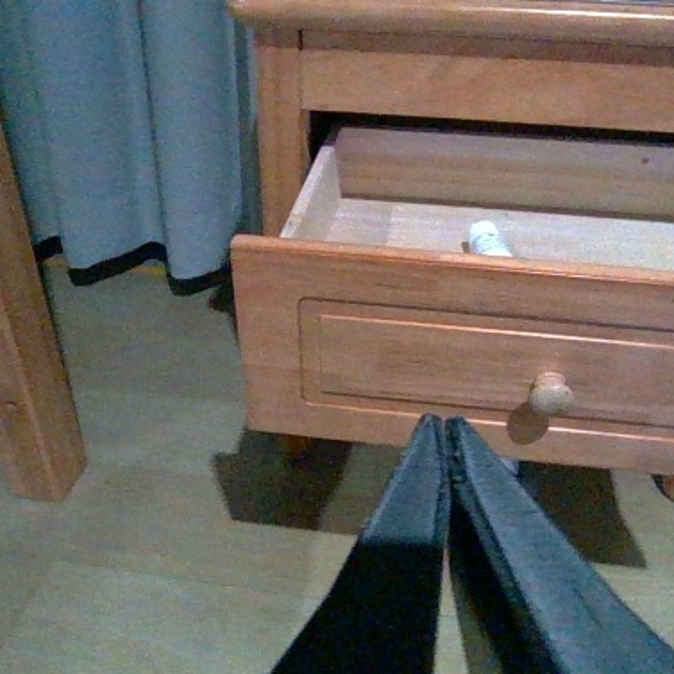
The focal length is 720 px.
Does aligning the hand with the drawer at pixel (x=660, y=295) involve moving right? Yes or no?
yes
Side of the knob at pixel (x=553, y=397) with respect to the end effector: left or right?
right
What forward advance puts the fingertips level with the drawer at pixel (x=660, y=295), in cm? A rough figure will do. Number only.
25
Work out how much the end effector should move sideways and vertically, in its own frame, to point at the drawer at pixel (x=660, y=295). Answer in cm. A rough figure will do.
14 to the right and 12 down
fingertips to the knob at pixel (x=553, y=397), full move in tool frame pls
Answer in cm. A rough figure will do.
9 to the right, 18 down and 24 forward
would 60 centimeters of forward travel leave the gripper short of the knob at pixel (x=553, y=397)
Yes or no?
no
